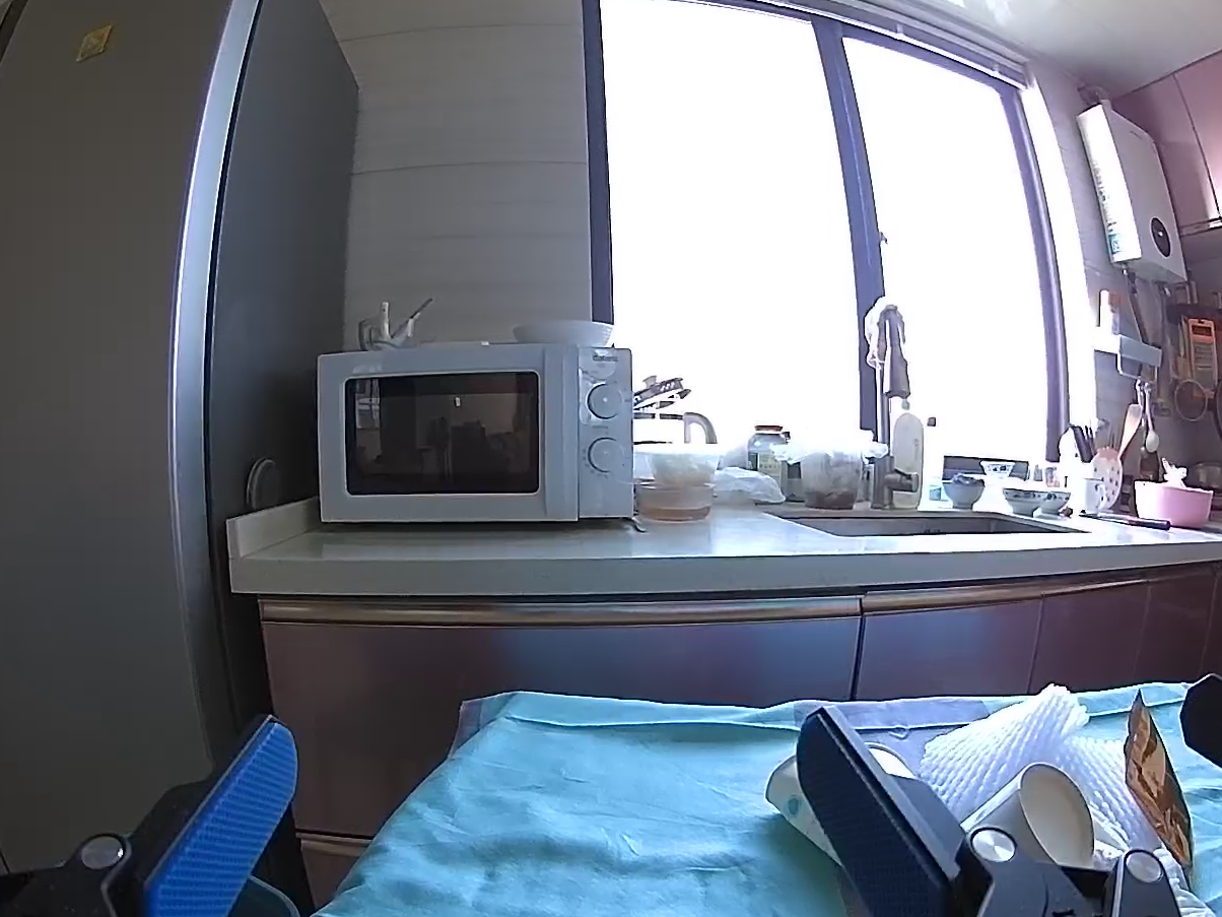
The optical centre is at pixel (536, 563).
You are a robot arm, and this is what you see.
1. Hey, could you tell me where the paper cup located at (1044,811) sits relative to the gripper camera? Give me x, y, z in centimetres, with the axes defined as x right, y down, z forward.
[18.9, 10.3, 16.4]
